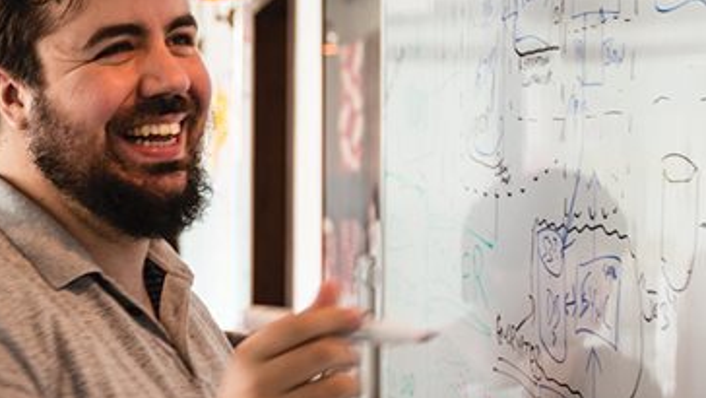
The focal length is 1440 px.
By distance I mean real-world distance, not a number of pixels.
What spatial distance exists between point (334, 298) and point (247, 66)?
164 inches

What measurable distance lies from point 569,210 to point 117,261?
473 millimetres

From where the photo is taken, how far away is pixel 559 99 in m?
1.51

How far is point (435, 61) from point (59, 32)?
608mm

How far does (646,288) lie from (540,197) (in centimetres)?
26

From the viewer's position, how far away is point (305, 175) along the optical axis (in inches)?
175

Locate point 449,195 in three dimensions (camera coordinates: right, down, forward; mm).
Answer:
(121, -4, 1853)

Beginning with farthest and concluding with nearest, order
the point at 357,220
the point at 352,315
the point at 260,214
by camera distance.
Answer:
the point at 260,214
the point at 357,220
the point at 352,315

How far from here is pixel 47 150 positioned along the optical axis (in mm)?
1472

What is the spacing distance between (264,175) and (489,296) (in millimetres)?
3557

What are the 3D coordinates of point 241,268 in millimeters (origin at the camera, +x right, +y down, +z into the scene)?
(-431, 270, 5532)

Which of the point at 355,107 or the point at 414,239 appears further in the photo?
the point at 355,107

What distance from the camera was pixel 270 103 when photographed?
5195 mm

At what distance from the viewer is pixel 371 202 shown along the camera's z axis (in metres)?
3.43

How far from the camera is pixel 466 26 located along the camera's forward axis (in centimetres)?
180

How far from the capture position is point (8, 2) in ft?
4.95

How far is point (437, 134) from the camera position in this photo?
191 cm

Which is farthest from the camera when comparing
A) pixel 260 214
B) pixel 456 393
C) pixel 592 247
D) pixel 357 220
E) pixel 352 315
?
pixel 260 214

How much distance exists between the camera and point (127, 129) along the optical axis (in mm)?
1465

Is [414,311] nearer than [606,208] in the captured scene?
No

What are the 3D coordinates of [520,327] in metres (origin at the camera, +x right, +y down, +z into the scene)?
(0.19, 0.14, 1.62)

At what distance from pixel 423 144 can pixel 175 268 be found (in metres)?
0.46

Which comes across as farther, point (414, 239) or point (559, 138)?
point (414, 239)
